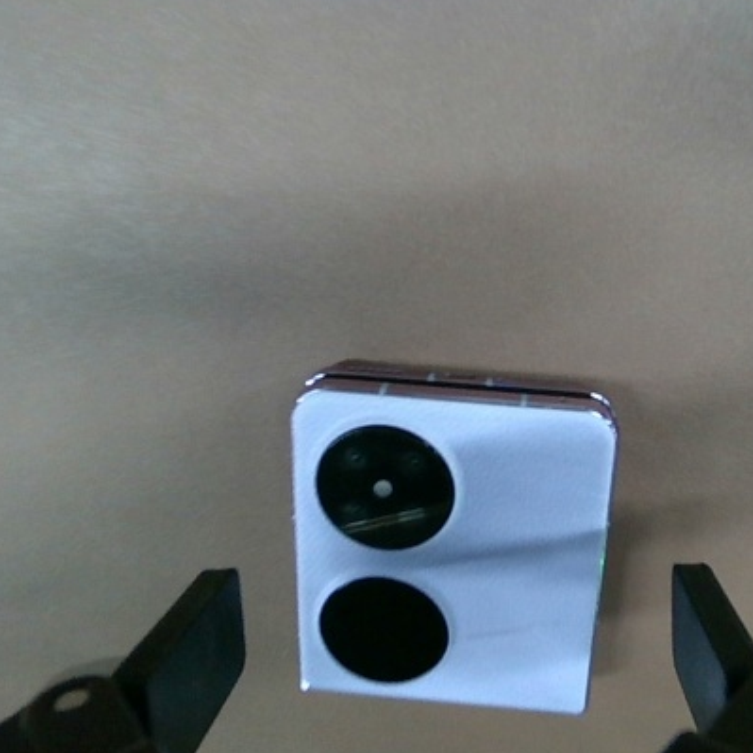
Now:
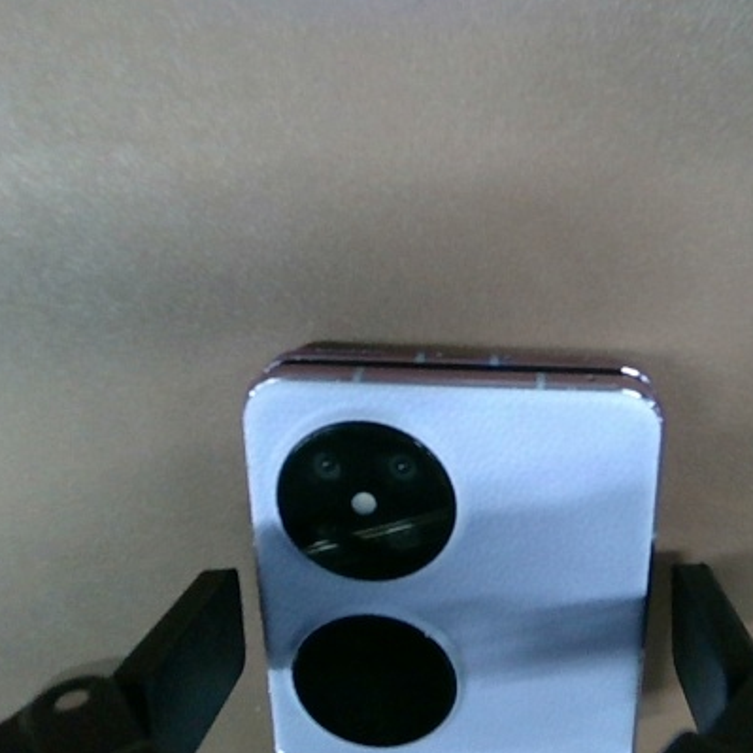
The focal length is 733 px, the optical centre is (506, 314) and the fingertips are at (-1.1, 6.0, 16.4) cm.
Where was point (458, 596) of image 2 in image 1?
[453, 565]
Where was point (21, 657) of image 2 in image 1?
[75, 584]
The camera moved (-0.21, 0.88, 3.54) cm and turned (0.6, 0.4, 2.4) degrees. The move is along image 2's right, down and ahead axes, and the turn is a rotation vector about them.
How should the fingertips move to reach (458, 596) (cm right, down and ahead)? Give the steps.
Match in image 1: (453, 565)
Lens distortion: small
With the camera's turn undone = (453, 565) rotated by (-0.6, -0.4, -2.4) degrees = (458, 576)
Disparity in y = 576 - 596 = -20 px
Pixels from centre = 576 - 314 = 262 px
Depth = (focal length * move down - pixels from centre * move ahead) / disparity = (733 * 0.88 - 262 * 3.54) / (-20) = (645.04 - 927.48) / (-20) = -282.44 / (-20) = 14.1 cm
Right of the camera = (x - centre x) * depth / focal length = (458 - 506) * 14.1 / 733 = -0.9 cm
Down from the camera = (y - centre y) * depth / focal length = (596 - 314) * 14.1 / 733 = 5.4 cm
Offset = (right, down, depth) - fingertips = (-0.9, 5.4, 14.1) - (-1.1, 6.0, 16.4) = (0.2, -0.6, -2.3) cm
Between the fingers? yes
